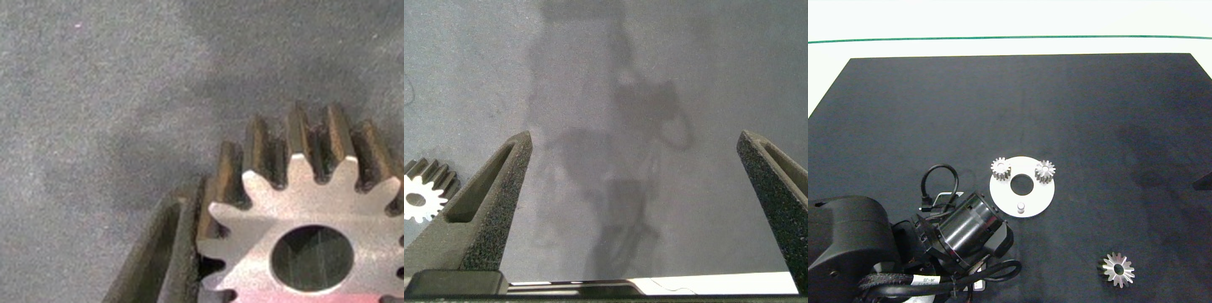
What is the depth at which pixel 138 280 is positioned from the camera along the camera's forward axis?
0.095m

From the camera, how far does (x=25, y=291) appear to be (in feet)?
0.467

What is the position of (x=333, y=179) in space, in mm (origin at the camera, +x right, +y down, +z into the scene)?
(23, 5, 99)

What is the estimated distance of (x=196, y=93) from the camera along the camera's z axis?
0.117m

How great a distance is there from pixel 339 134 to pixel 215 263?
34 mm

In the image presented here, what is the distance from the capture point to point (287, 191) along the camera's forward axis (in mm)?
101

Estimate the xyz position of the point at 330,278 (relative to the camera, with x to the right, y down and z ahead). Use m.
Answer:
(0.025, 0.025, 0.109)

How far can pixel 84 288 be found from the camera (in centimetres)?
14.1

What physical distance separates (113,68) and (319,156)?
0.143 ft

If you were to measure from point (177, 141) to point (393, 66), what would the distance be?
4.6cm

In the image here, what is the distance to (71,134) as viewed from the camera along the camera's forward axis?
123 millimetres

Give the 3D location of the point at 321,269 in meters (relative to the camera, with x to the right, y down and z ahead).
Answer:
(0.023, 0.023, 0.110)

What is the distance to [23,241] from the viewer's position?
0.446 feet

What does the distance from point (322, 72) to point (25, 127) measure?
6.1cm

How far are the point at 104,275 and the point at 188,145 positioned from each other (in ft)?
0.133

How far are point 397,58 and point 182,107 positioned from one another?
0.043m

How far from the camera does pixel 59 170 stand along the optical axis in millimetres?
127

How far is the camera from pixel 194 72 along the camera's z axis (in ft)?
0.380
